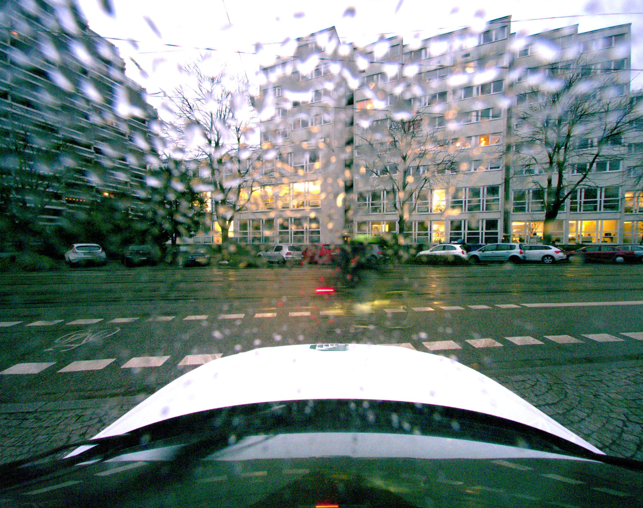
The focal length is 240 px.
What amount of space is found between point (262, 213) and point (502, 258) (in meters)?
23.0

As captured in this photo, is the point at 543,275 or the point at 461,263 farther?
the point at 461,263

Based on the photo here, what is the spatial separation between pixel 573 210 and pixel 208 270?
4015 centimetres

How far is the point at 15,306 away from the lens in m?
5.78

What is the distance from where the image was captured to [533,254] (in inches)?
733

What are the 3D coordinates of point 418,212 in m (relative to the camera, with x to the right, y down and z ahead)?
(11.46, -4.85, 29.79)

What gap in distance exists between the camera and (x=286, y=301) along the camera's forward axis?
618cm

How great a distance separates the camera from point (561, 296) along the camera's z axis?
6623 mm

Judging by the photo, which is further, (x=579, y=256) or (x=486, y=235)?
(x=486, y=235)

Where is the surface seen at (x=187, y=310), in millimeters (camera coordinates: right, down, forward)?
(-3135, 1307, 5452)

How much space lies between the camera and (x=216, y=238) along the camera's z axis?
30.7 metres

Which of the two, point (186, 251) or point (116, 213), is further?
point (116, 213)

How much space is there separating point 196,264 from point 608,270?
76.6ft

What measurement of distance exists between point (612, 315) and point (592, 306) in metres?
0.65

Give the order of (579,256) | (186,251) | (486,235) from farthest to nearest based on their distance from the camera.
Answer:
(486,235) > (579,256) > (186,251)

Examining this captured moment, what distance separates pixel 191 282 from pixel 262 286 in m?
2.97

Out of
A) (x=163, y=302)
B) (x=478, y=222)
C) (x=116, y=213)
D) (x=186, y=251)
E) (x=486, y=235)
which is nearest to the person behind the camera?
(x=163, y=302)

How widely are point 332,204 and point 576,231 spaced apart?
29447 millimetres

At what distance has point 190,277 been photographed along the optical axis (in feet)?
33.4

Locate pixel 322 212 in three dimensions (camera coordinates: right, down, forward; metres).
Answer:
(-0.34, -4.12, 24.84)

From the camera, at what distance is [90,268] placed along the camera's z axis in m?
15.1

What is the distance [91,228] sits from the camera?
22.4 meters

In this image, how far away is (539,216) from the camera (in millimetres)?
28640
